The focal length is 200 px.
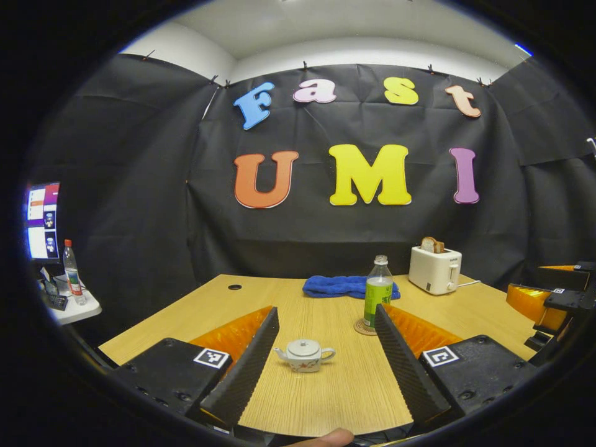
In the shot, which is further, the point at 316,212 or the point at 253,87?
the point at 253,87

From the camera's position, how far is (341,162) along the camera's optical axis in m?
0.79

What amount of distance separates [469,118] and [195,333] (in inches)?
57.05

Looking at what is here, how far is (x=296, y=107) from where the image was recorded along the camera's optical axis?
850 mm

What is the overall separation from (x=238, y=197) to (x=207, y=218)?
0.20 meters

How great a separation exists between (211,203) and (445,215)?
104.9 centimetres

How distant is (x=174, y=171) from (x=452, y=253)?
1.24 metres

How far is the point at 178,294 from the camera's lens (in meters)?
0.79

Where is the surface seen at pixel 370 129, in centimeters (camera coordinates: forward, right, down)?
(75.7, 31.0, -48.6)

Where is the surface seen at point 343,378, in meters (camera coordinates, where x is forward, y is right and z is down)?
(0.229, 0.063, 0.296)

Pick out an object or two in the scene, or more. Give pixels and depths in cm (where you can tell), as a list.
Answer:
- water bottle [377,292]
- teapot [304,356]: 24.8 cm

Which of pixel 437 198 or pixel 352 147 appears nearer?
pixel 437 198

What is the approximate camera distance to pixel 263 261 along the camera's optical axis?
0.84 meters

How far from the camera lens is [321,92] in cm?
82.1

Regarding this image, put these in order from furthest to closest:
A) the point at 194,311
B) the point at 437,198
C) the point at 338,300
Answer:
the point at 437,198, the point at 338,300, the point at 194,311

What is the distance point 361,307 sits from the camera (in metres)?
0.52

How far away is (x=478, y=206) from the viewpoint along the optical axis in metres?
0.60

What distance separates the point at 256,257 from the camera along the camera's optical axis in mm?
851
